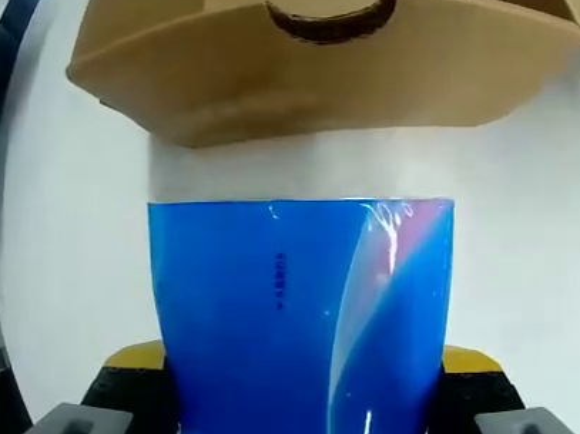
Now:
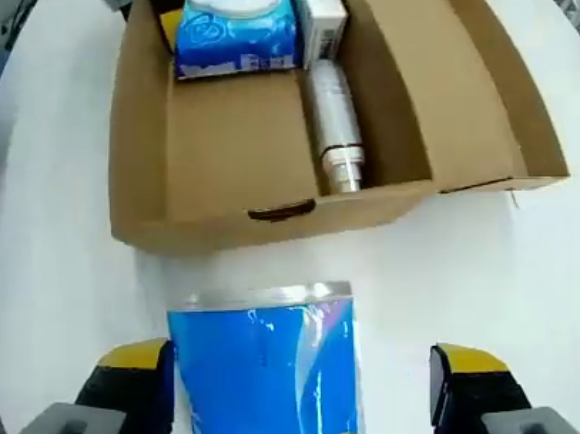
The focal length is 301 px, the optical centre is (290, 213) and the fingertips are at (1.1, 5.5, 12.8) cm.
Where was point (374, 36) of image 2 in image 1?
out of view
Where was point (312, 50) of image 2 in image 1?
out of view
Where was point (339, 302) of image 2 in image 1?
[432, 204]
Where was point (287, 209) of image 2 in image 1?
[341, 25]
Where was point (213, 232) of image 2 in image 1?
[225, 71]
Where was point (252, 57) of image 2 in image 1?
out of view
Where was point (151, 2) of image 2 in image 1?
out of view
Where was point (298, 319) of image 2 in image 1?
[356, 224]
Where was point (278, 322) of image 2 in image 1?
[319, 224]
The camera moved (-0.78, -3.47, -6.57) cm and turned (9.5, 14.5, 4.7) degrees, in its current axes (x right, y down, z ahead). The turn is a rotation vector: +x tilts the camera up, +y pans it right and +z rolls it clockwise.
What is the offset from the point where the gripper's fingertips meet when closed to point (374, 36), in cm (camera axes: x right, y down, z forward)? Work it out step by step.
Match in image 1: out of view, so can't triangulate
Estimated depth ≈ 16.4 cm
Right of the camera ≈ 5.4 cm
Down from the camera ≈ -11.4 cm
Offset = (right, down, depth) − fingertips = (5.4, -11.4, 16.4) − (1.1, 5.5, 12.8) = (4.3, -16.9, 3.6) cm
Between the fingers? no
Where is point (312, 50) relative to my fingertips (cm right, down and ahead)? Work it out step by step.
Match in image 1: out of view, so can't triangulate
Estimated depth ≈ 21.7 cm
Right of the camera ≈ 1.8 cm
Down from the camera ≈ -13.2 cm
Offset = (right, down, depth) − fingertips = (1.8, -13.2, 21.7) − (1.1, 5.5, 12.8) = (0.7, -18.7, 8.9) cm
Between the fingers? no
